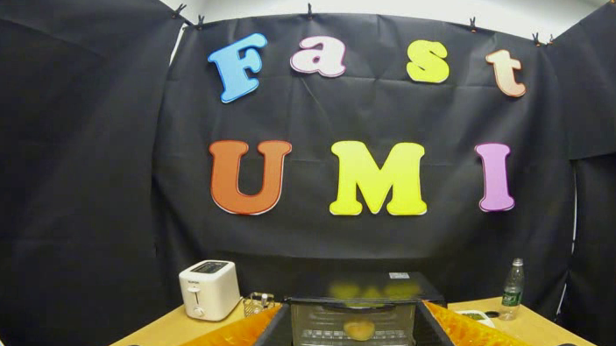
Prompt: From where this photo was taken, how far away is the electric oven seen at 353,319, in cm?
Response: 49.4 cm

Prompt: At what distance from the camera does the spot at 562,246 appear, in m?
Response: 0.725 m

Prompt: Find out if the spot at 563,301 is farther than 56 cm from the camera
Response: yes

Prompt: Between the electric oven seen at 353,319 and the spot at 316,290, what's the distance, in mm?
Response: 103 mm

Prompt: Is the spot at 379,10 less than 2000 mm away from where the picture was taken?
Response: yes

